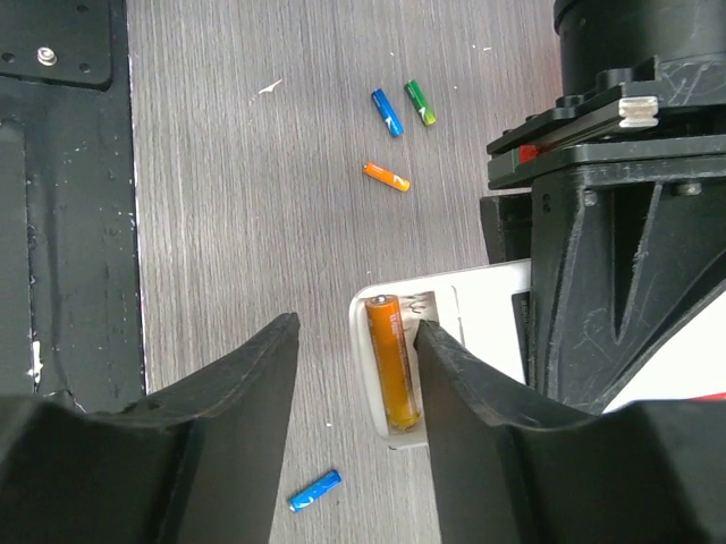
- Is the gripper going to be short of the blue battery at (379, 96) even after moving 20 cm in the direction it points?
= yes
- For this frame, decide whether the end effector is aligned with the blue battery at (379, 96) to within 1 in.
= no
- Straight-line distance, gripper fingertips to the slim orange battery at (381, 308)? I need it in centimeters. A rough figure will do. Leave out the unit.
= 2
